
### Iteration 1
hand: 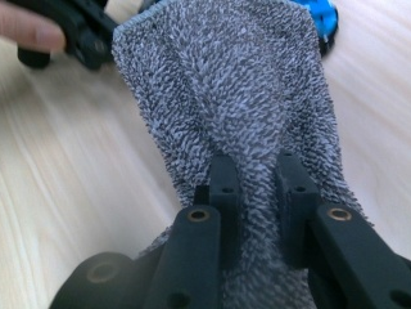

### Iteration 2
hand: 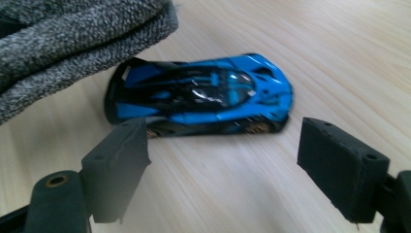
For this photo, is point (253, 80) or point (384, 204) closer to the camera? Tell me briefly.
Going with point (384, 204).
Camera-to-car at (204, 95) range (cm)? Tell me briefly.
The car at (204, 95) sits about 16.0 cm away.
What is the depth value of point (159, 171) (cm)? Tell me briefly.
I'd say 16.8 cm.
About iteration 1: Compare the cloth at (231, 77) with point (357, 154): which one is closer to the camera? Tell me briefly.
Should be the cloth at (231, 77).
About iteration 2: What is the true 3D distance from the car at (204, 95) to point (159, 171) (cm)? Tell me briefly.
Close to 7.0 cm.
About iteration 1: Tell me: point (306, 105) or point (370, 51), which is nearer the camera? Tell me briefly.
The nearer one is point (306, 105).
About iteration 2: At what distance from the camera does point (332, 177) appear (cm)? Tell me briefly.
Its depth is about 7.6 cm.
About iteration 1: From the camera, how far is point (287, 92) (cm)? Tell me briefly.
The depth is 10.8 cm.
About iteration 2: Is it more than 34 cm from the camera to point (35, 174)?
no
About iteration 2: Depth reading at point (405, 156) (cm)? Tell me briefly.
About 14.9 cm from the camera.
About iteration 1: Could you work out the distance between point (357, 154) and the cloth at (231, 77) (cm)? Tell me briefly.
Looks like 11.1 cm.
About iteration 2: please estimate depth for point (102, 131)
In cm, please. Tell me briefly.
19.3 cm, roughly.
